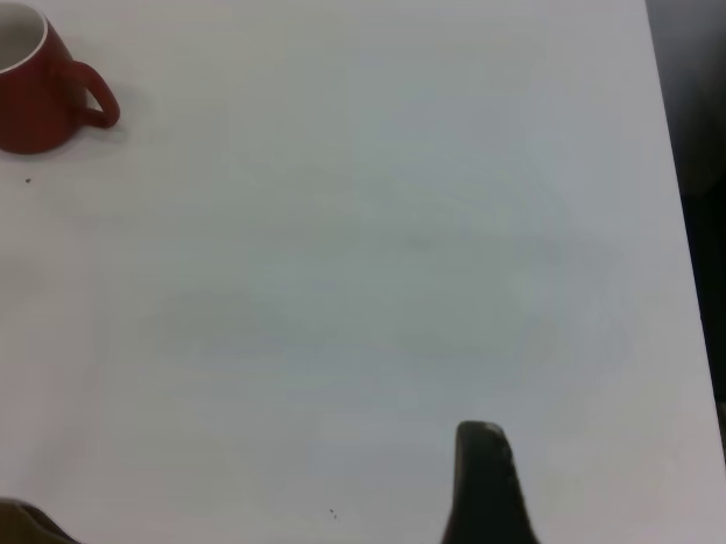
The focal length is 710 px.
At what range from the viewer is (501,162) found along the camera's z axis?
0.59 metres

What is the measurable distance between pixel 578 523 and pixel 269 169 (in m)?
0.35

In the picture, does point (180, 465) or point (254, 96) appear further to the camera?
point (254, 96)

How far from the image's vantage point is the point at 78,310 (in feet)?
1.68

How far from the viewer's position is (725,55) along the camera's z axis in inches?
39.86

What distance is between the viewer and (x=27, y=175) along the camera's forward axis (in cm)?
56.9

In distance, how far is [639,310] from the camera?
0.52 m

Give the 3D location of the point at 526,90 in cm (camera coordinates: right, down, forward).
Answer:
(14.2, -15.9, 62.6)

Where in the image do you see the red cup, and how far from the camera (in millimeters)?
(29, 91), 514 millimeters

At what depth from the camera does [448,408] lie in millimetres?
481

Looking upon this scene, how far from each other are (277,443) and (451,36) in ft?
1.33

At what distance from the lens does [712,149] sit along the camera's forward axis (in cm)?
117.4

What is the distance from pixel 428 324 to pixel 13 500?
0.966 ft

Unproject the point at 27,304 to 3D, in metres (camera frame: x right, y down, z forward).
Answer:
(-0.242, 0.024, 0.513)

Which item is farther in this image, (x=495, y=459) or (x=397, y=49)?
(x=397, y=49)

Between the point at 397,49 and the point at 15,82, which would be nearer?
the point at 15,82

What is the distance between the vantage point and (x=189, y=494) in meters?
0.45

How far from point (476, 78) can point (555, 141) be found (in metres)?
0.09
